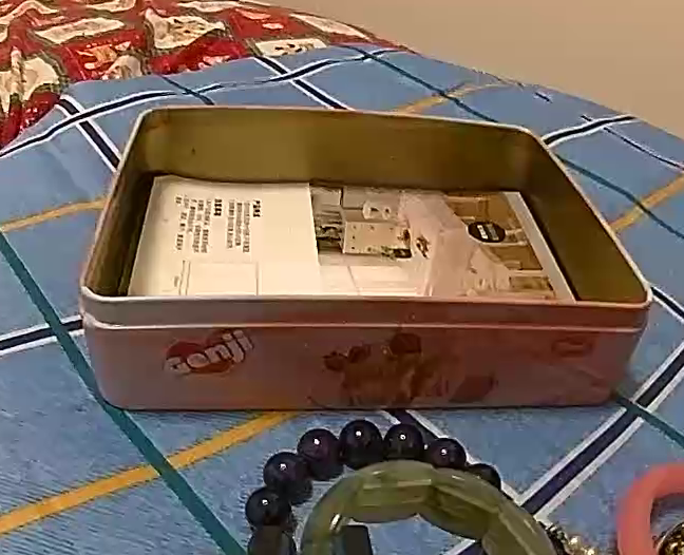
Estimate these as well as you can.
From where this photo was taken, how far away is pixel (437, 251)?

30.0 cm

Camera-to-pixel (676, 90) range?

116.8 cm

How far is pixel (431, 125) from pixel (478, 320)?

14.6 cm

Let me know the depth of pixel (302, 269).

27.8 cm

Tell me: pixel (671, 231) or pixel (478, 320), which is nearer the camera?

Pixel (478, 320)

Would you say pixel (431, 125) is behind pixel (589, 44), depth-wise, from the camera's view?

No

